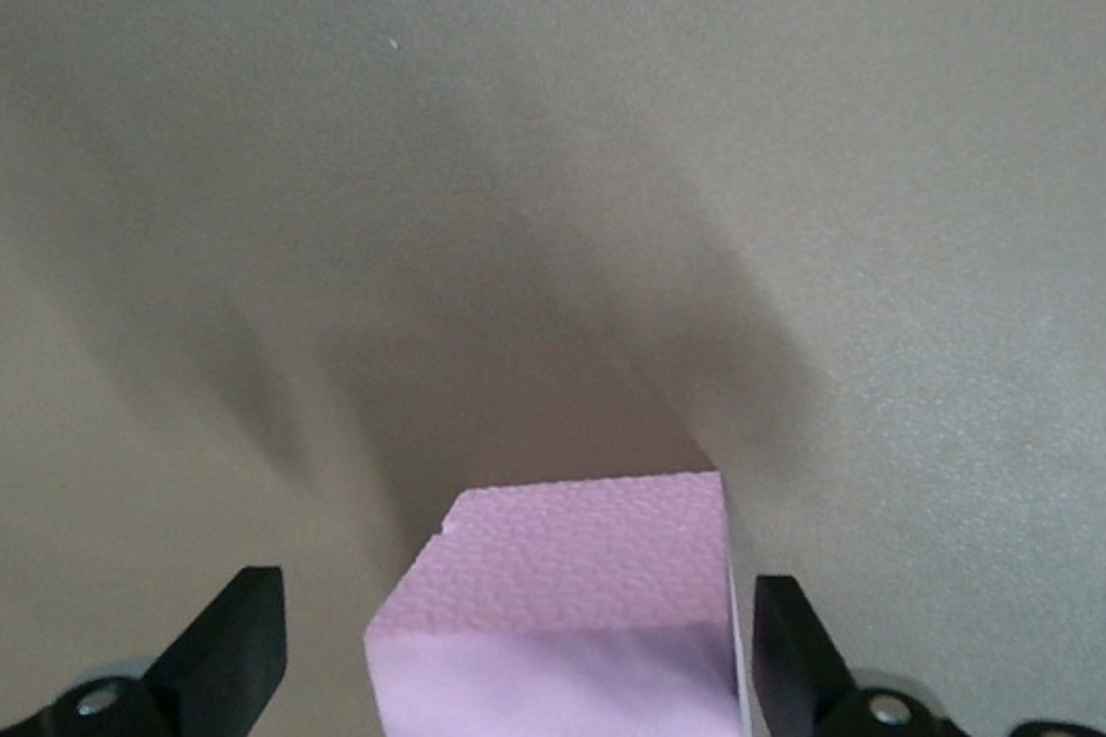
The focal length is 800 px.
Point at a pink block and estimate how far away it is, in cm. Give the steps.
Location: (553, 643)
Endpoints: (368, 659), (732, 633)
Span in pixels = √((732 - 368)² + (659 - 633)²) = 365 px
Actual span ≈ 5.9 cm
Distance from the camera = focal length × actual span / span in pixels = 800 × 5.9 / 365 = 12.9 cm
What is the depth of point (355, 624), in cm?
19.9
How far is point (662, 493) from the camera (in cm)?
17.0
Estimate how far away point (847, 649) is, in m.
0.180
